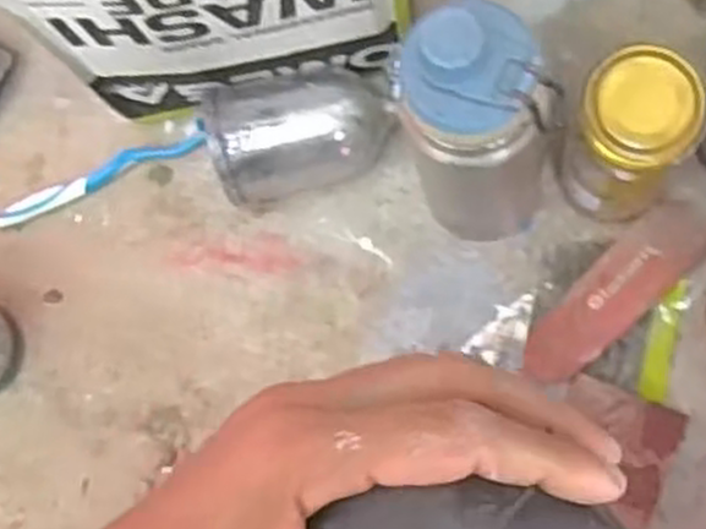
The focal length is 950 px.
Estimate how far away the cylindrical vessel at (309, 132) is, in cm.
65.6
